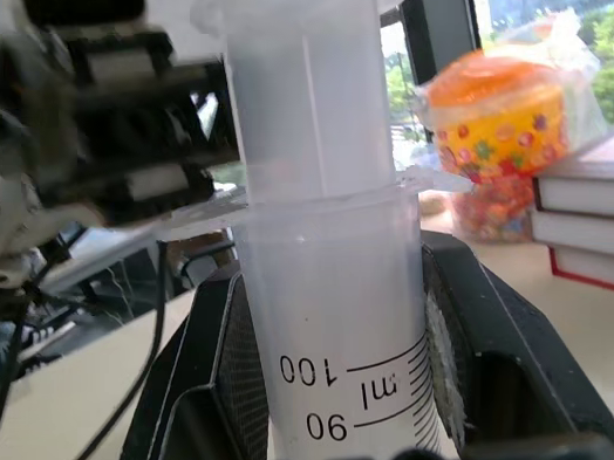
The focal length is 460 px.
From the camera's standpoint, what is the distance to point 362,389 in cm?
7.8

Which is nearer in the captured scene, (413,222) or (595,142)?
(413,222)

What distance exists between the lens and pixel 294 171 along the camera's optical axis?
0.247 feet

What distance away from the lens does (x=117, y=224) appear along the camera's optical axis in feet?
0.461

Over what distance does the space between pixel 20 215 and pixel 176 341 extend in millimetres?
172

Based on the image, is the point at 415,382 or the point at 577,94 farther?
the point at 577,94

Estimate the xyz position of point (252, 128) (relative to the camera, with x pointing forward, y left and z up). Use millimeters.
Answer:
(79, 9, 17)

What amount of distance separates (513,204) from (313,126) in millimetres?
487

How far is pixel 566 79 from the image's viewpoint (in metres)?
0.477

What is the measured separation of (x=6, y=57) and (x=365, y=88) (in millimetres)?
106

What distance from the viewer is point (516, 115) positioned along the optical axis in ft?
1.549

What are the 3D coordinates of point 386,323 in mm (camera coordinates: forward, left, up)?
(77, -13, -15)

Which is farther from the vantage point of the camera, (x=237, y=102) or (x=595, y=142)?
(x=595, y=142)

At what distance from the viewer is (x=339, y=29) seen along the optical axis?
7.3 centimetres

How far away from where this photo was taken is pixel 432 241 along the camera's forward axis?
88 millimetres

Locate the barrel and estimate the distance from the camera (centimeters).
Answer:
[339,311], 7.5 centimeters

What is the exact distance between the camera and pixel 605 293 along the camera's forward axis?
0.429 metres
